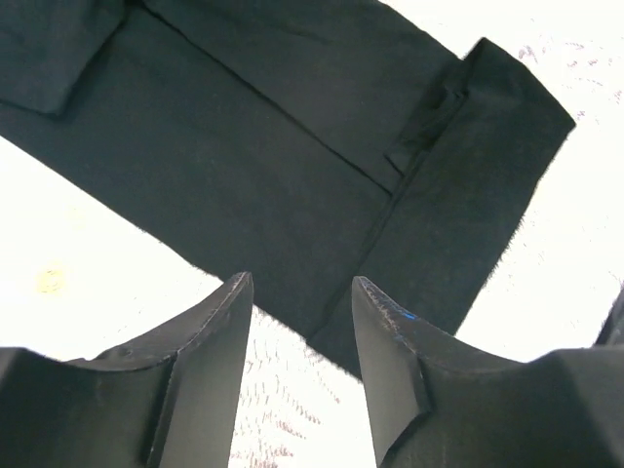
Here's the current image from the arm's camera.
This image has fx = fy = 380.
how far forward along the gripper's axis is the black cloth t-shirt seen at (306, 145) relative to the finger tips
Still 13.6cm.
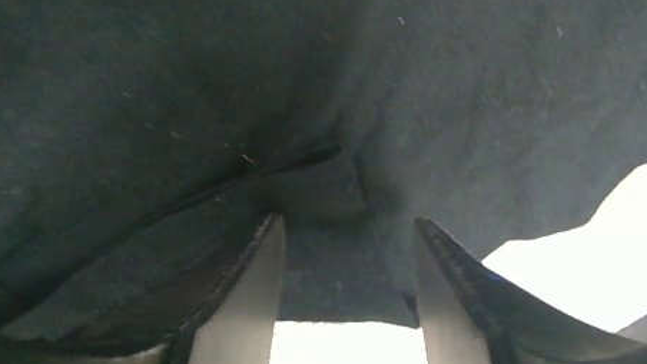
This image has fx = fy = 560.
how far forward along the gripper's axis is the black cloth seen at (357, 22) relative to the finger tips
Still 1.5cm.
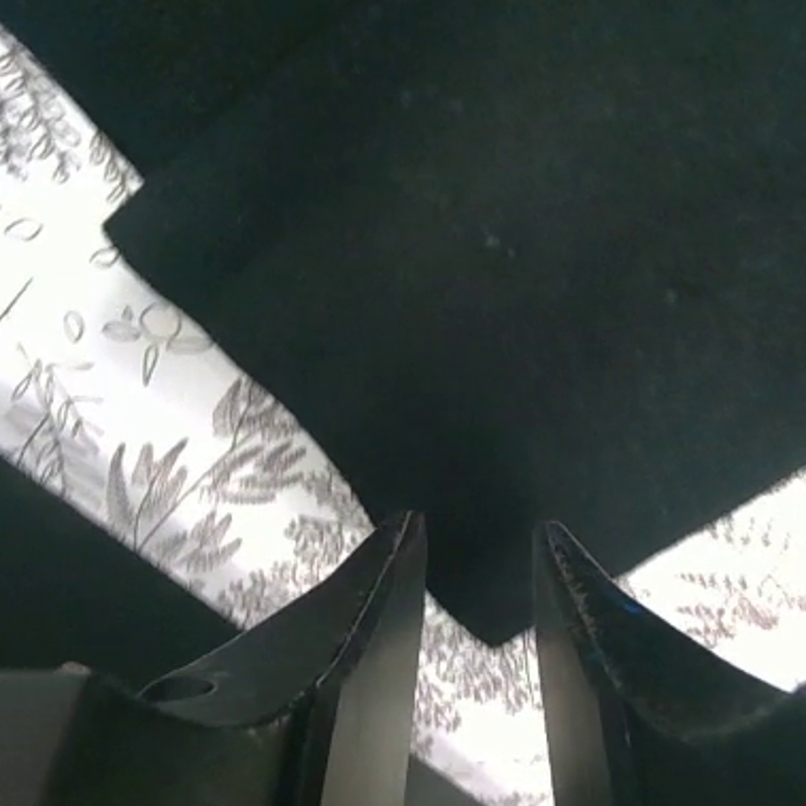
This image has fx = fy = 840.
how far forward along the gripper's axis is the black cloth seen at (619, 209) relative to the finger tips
Still 4.4cm.
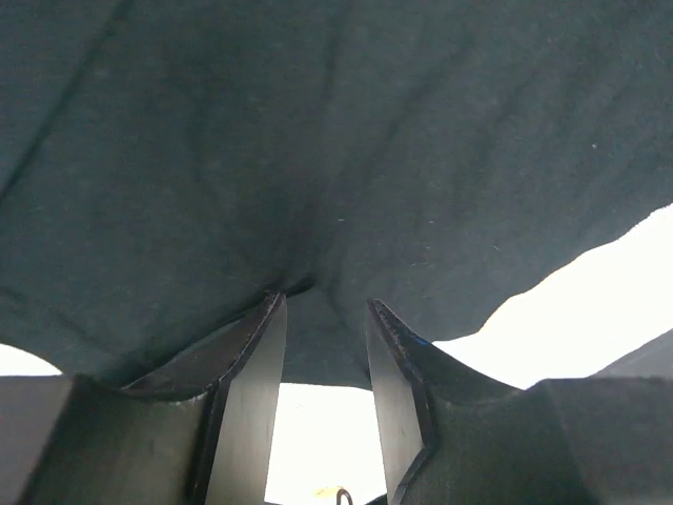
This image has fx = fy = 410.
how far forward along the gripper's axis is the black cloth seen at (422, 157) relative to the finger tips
Still 4.8cm.
